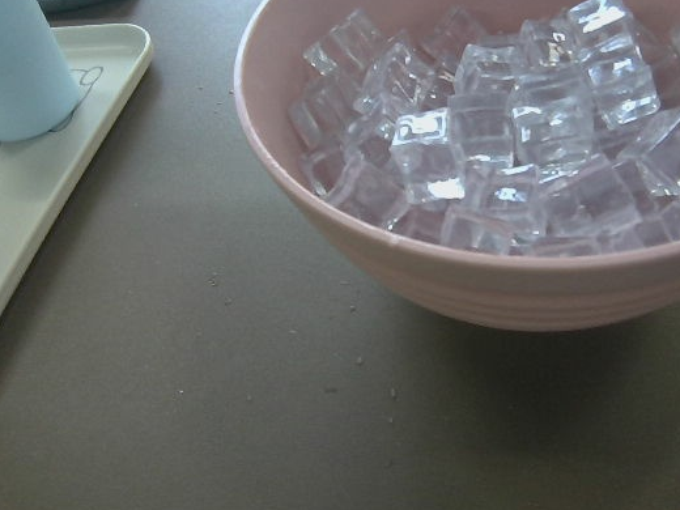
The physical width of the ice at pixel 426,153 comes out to 22 millimeters.
